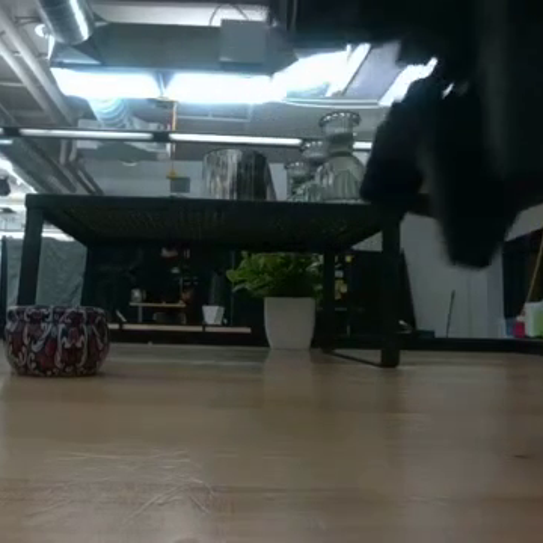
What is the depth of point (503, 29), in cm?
12.0
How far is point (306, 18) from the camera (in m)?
0.19
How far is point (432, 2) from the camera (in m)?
0.18
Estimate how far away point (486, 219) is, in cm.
14.7
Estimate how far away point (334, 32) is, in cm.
19.5
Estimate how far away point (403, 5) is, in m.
0.19
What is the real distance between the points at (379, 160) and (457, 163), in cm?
6.0
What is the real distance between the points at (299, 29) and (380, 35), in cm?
3.3
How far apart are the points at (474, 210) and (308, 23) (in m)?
0.10
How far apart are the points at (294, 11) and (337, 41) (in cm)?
2.1
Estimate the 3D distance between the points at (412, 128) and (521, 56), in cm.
6.6
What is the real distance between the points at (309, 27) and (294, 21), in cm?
0.6
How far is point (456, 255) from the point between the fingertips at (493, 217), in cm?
1.8
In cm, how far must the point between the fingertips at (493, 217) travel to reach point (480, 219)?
2.1
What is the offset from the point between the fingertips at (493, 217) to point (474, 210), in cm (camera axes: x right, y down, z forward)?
0.6, -0.5, 2.2
